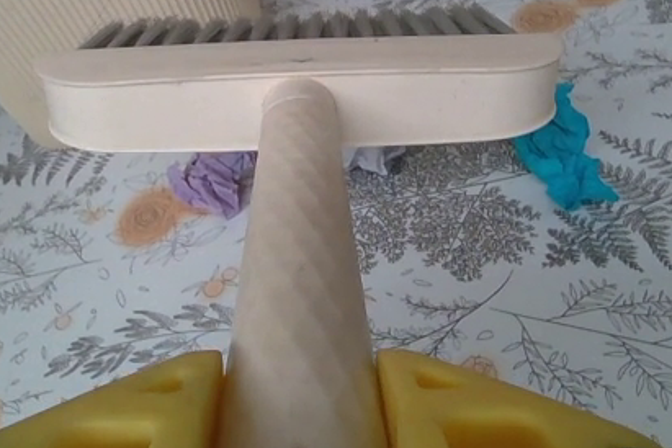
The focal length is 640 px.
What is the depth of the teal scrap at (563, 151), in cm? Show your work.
Physical size ≈ 3.3 cm
Endpoints: (524, 168), (587, 142)
Apparent size = sqrt((587 - 524)^2 + (168 - 142)^2) = 68 px
Depth = focal length * physical size / apparent size = 640 * 3.3 / 68 = 31.1 cm
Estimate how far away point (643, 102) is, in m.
0.341
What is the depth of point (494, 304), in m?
0.285
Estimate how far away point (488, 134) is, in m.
0.182
